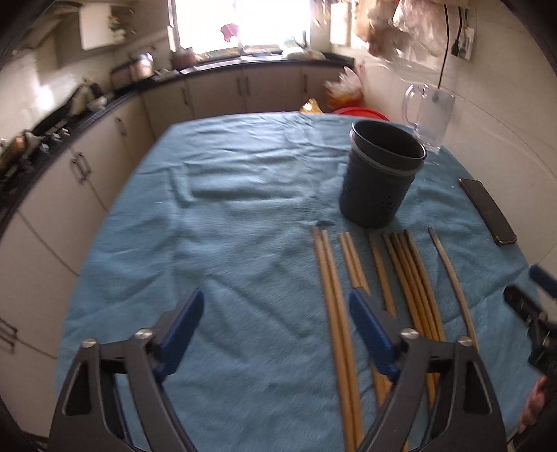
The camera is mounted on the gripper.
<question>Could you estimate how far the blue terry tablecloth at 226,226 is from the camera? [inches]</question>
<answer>9.4 inches or so.</answer>
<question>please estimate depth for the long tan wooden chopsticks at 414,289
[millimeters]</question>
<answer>176 millimeters.</answer>
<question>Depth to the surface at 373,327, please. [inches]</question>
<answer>It's 3.1 inches away.</answer>
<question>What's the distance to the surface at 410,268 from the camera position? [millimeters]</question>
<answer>195 millimeters from the camera.</answer>
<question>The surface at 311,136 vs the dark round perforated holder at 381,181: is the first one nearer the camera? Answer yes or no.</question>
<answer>No.</answer>
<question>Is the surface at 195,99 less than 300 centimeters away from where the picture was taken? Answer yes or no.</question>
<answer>Yes.</answer>
